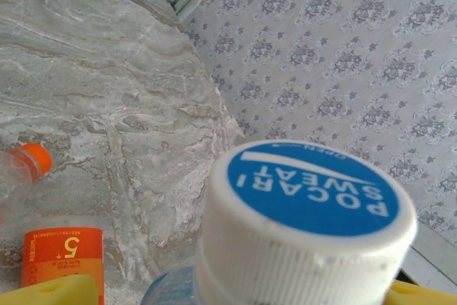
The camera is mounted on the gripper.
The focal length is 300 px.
If the two were slid sideways, each keeping its distance from the camera, until they overlapped in the picture, which of the Pocari Sweat bottle located at 306,248 or the orange-labelled bottle located at 63,263 would be on top?
Options: the Pocari Sweat bottle | the orange-labelled bottle
Answer: the Pocari Sweat bottle
Reading the scene right to left like a line of text, which comes first, the orange-labelled bottle located at 63,263 or the Pocari Sweat bottle located at 306,248?
Options: the orange-labelled bottle | the Pocari Sweat bottle
Answer: the Pocari Sweat bottle
Suppose the orange-labelled bottle located at 63,263 was accidentally set down in the Pocari Sweat bottle located at 306,248's spot. To return it, should it go right or left in this view?
Options: right | left
Answer: left
